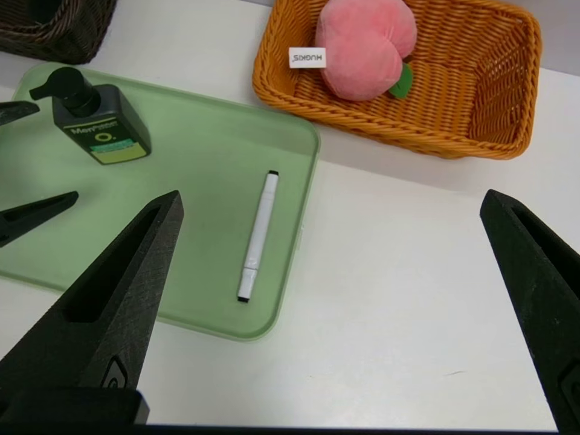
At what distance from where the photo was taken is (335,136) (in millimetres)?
492

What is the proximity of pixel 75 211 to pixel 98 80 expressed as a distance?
0.174 m

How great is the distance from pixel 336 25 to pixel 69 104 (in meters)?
0.272

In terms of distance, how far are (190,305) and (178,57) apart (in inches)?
12.72

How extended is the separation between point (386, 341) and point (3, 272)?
426 millimetres

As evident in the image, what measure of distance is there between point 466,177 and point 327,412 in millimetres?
317

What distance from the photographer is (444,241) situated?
453 millimetres

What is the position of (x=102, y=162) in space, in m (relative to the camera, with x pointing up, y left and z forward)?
(0.064, 0.218, 0.460)

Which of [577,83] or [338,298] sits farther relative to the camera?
[577,83]

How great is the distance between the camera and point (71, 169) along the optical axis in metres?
0.469

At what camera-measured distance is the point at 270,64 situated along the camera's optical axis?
1.400ft

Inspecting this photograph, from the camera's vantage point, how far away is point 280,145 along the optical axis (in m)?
0.483

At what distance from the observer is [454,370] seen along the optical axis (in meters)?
0.412

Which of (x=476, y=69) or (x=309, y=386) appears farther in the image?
(x=476, y=69)

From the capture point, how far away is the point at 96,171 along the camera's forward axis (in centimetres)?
46.9

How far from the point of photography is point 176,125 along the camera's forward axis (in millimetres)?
489

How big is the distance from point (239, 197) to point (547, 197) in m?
0.375

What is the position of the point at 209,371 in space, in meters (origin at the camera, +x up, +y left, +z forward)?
(-0.161, 0.084, 0.409)

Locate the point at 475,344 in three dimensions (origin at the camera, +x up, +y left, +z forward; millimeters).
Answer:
(-138, -202, 420)

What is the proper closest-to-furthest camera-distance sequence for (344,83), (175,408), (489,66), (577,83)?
(175,408) → (344,83) → (489,66) → (577,83)

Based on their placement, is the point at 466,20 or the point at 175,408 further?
the point at 466,20

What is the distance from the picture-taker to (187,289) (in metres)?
0.432

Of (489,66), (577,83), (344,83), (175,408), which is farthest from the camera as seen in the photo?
(577,83)
